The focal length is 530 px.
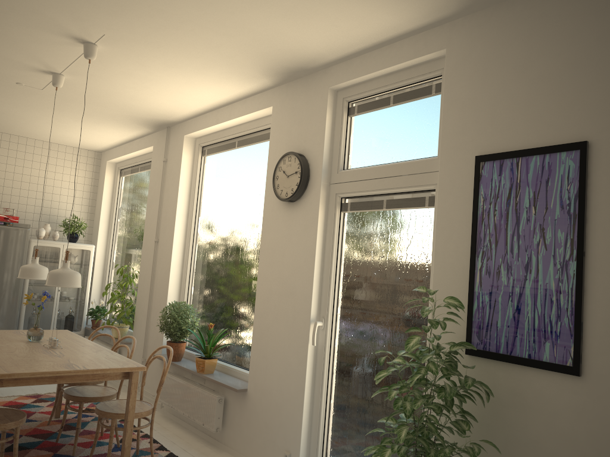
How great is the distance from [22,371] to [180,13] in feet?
7.40

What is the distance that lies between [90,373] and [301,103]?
233cm

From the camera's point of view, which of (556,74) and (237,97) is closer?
(556,74)

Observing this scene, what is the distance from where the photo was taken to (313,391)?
11.7 ft

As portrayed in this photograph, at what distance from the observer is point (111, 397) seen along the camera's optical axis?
394 centimetres

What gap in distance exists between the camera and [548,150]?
2.40 m

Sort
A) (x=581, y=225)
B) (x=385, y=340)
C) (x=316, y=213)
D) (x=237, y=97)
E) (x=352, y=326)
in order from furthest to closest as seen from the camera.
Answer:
(x=237, y=97) > (x=316, y=213) > (x=352, y=326) > (x=385, y=340) > (x=581, y=225)

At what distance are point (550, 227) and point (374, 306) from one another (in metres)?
1.25

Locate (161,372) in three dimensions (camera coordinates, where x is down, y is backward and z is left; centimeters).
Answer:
(146, -518, 141)

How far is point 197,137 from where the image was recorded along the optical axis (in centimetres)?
546

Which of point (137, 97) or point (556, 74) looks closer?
point (556, 74)

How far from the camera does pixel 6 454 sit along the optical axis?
370cm

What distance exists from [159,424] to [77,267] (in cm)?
290

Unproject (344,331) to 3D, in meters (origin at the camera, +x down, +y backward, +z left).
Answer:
(0.70, -3.47, -0.26)

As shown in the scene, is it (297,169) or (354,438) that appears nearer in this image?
(354,438)

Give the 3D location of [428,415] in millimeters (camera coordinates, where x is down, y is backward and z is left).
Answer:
(803, -2225, -518)

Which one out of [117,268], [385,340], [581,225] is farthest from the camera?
[117,268]

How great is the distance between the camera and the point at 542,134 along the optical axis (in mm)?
2453

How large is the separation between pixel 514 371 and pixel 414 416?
504mm

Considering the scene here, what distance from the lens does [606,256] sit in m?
2.18

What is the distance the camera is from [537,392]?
2327 mm

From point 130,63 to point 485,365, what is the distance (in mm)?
3219

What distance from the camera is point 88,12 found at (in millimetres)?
3194
